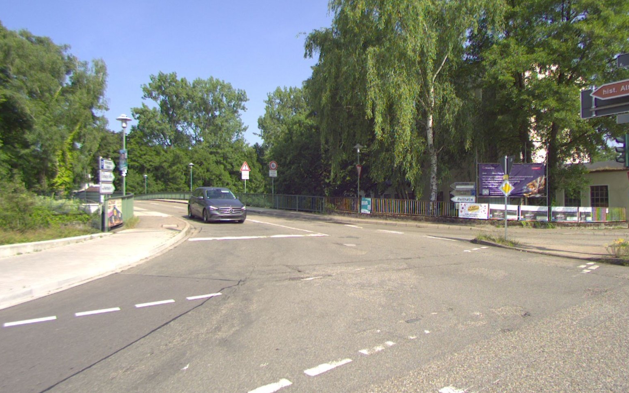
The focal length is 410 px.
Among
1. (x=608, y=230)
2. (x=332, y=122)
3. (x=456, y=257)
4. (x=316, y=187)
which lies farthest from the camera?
(x=316, y=187)

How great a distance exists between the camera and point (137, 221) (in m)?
15.8

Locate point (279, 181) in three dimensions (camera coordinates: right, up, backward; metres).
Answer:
(-2.71, 1.08, -31.67)

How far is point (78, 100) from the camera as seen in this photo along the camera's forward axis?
38.7m

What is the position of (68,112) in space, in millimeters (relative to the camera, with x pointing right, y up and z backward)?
(-21615, 7112, -36410)

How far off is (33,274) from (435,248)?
9387 mm

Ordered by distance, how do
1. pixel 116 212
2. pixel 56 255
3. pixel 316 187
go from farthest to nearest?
1. pixel 316 187
2. pixel 116 212
3. pixel 56 255

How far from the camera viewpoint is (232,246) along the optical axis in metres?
10.9

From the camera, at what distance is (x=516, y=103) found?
17963 millimetres

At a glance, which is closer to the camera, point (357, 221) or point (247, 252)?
point (247, 252)

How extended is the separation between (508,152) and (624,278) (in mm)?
23104

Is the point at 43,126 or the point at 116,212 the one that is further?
the point at 43,126

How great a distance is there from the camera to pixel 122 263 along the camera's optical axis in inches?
324

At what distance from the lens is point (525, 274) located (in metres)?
8.14

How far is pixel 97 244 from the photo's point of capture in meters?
10.1

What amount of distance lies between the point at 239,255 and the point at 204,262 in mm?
1044

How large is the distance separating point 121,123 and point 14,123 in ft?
112

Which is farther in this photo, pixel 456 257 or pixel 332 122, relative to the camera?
pixel 332 122

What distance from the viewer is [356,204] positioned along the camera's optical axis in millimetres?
23474

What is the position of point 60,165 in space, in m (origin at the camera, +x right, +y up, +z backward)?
(-23.08, 2.70, -37.59)

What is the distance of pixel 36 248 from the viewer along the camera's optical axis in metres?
9.21

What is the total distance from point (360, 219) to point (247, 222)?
6020 mm

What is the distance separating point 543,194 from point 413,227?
25.5 feet
